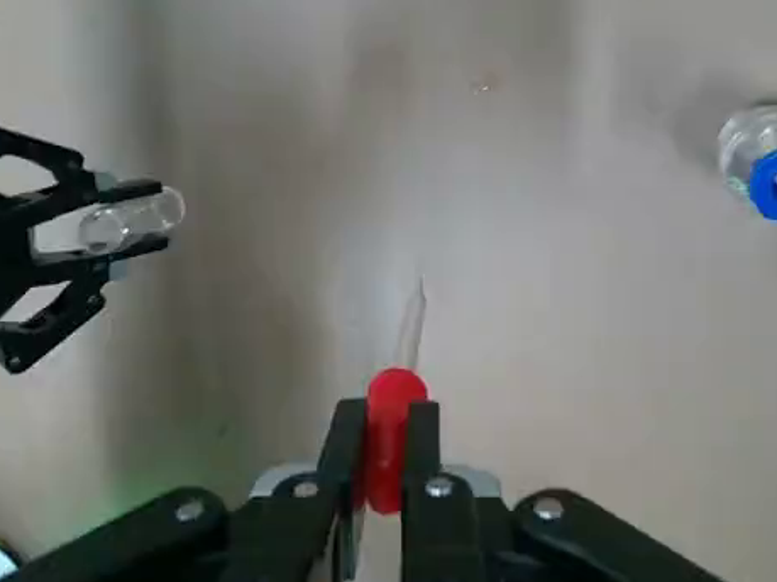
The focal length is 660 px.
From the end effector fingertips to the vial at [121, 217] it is twenty-eight centimetres.
